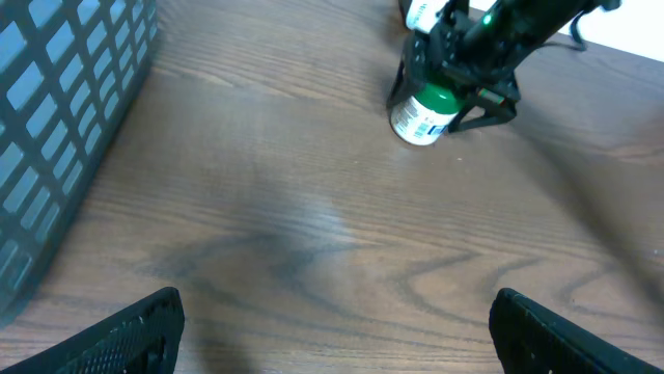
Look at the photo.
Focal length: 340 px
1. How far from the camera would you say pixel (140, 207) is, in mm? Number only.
294
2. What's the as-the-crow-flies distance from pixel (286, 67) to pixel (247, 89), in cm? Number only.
6.9
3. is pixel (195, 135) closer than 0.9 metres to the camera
Yes
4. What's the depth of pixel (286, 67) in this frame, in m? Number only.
0.434
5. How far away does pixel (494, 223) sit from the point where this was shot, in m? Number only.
0.395
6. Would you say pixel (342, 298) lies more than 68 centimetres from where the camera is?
No
